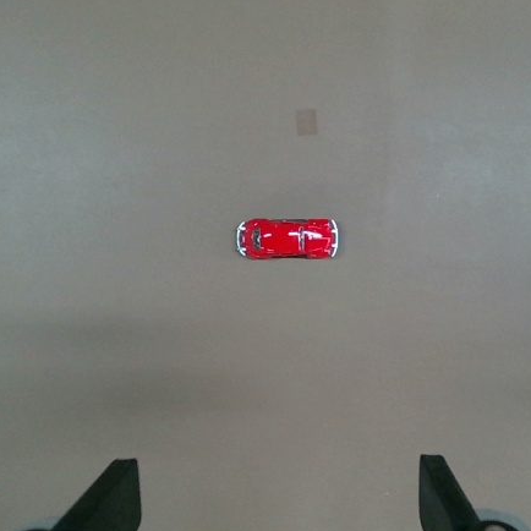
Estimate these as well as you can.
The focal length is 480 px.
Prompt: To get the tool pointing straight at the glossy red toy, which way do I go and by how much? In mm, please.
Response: left by 46 mm; up by 83 mm

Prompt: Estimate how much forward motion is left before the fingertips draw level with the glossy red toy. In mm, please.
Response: around 386 mm

